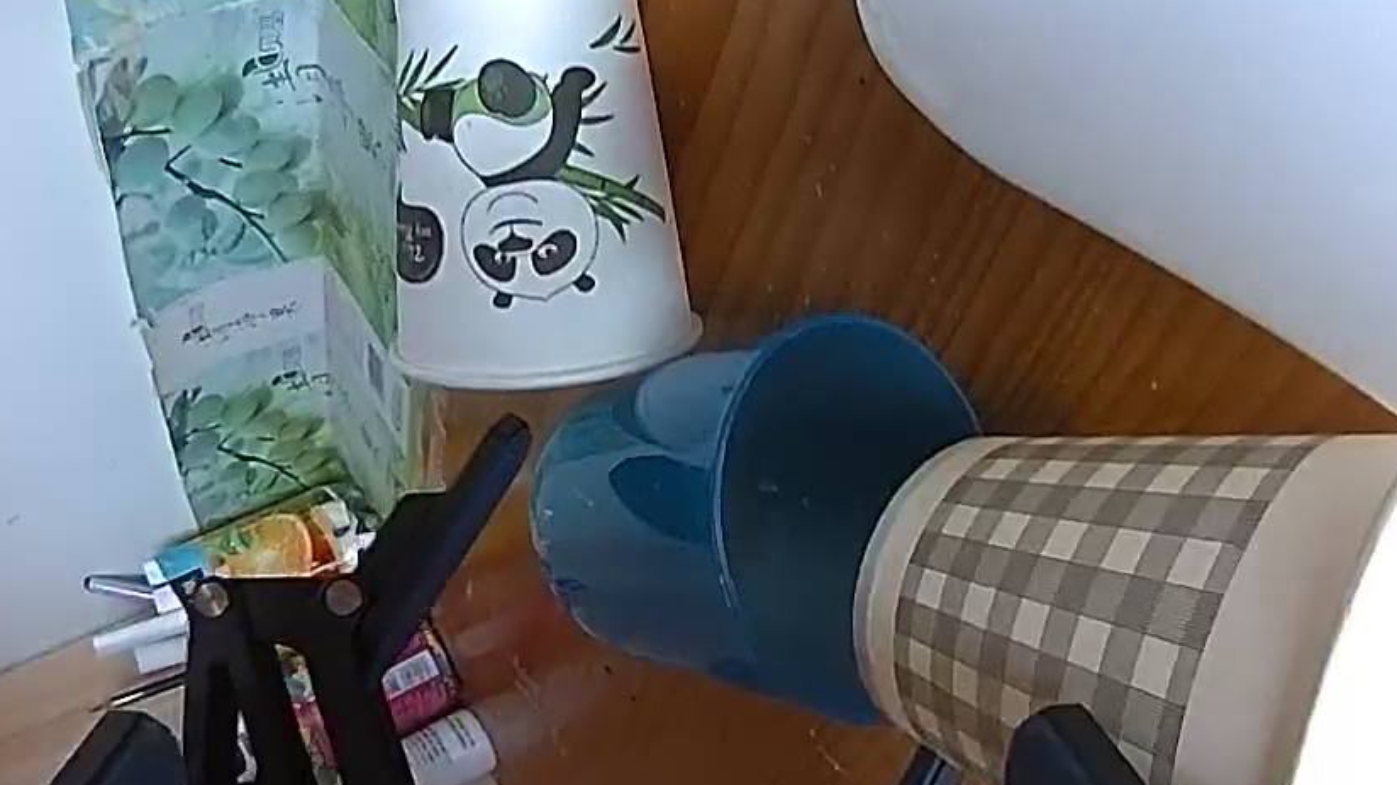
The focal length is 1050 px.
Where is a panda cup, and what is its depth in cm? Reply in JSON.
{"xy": [539, 260], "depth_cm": 20.6}
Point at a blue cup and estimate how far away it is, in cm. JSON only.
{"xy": [709, 506], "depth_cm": 16.5}
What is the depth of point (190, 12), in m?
0.358
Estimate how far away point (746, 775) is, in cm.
32.2
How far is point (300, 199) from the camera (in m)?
0.467
